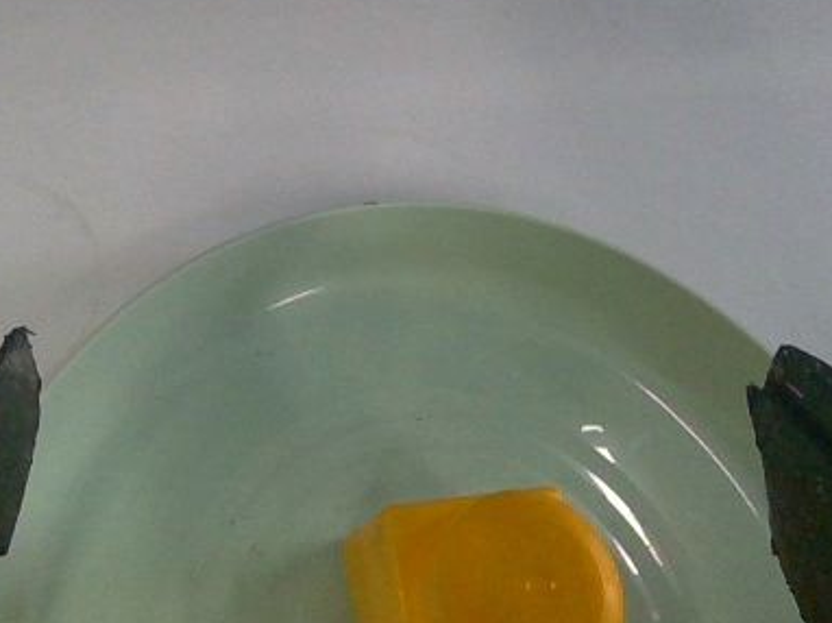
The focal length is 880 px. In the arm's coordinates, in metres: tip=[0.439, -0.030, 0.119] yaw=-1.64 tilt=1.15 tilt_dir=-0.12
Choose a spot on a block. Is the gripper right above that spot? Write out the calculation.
Block: at (493, 604)
Going straight down, the gripper lands at: (316, 561)
Error right in the picture ~ 0.016 m
Error up in the picture ~ -0.017 m
Picture right, in the arm's axes = (cos(yaw), sin(yaw)) = (cos(-1.64), sin(-1.64)) = (-0.069, -0.998)
Picture up, in the arm's axes = (-sin(yaw), cos(yaw)) = (0.998, -0.069)
Move = error right * picture right + error up * picture up = 0.016 * (-0.069, -0.998) + (-0.017) * (0.998, -0.069) = (-0.018, -0.015) m
New position = tip + move = (0.439, -0.030) + (-0.018, -0.015) = (0.421, -0.045) m
Distance to move = sqrt((-0.018)**2 + (-0.015)**2) = 0.023 m
Lined up (within 0.02 m)? 0.023 >= 0.02, so no
